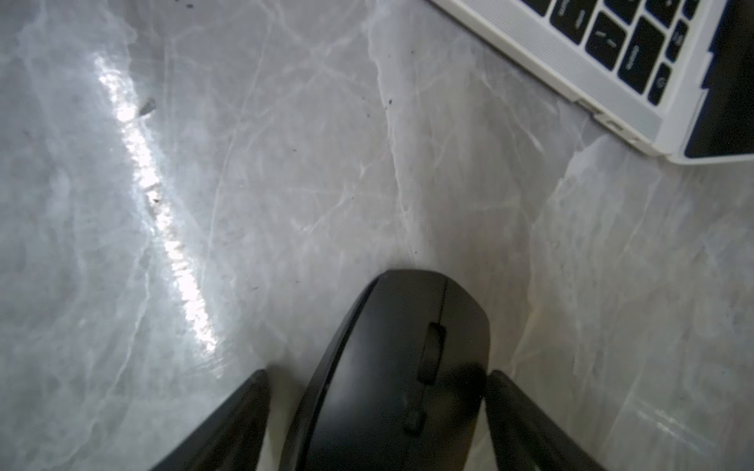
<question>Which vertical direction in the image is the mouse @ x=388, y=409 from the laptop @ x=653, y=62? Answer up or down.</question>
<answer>down</answer>
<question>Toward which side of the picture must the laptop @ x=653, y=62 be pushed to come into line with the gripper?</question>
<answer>left</answer>
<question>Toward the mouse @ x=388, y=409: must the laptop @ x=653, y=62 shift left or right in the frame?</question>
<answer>left</answer>
